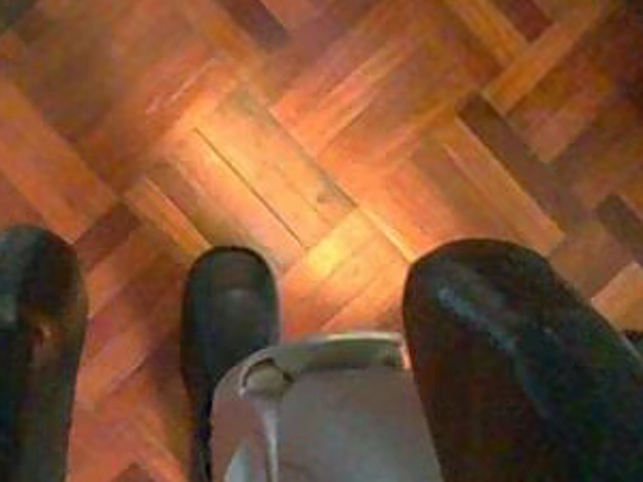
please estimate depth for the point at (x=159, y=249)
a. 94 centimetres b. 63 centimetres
b

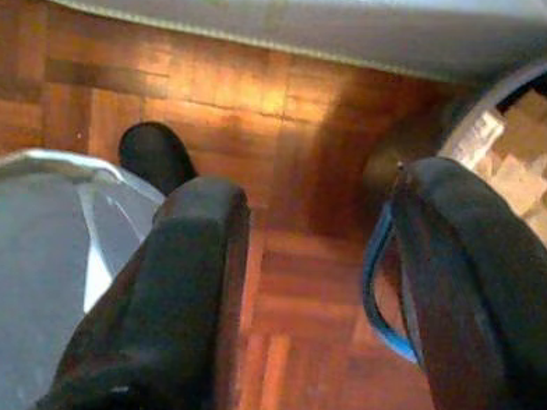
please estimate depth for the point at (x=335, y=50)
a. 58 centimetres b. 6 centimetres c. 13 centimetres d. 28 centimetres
a

